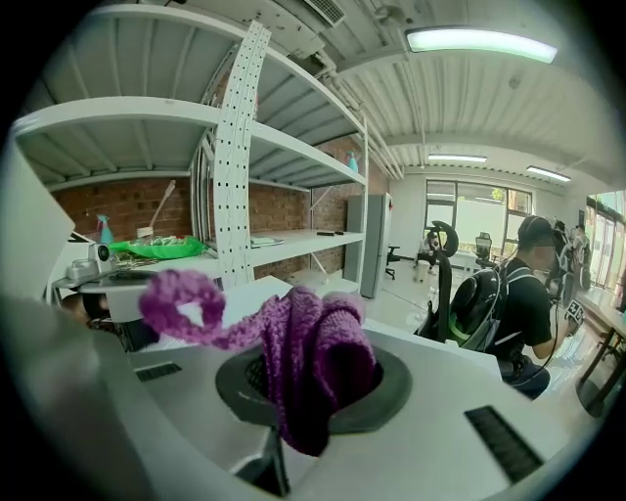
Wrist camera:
Pick the farther one: pixel 404,132 or pixel 442,199. Format: JSON -> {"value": "pixel 442,199"}
Pixel 419,207 or pixel 386,137, farther from camera? Format: JSON -> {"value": "pixel 419,207"}
am i right that pixel 257,195 is further from camera than pixel 418,162
Format: JSON -> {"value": false}
how far away is pixel 429,173 from the camera in this shot
(Unit: m) Format: JSON -> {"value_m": 3.35}
